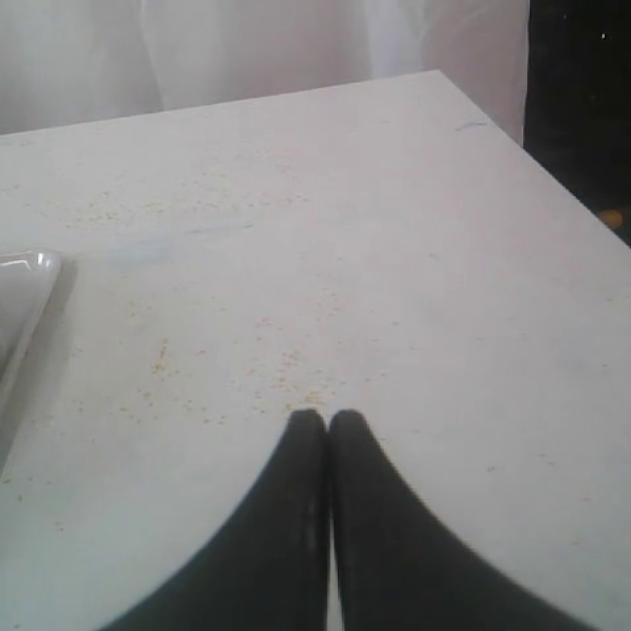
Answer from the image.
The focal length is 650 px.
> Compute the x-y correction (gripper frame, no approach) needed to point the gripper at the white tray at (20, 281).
left: 20.0 cm and down: 7.7 cm
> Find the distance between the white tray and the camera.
44.6 cm
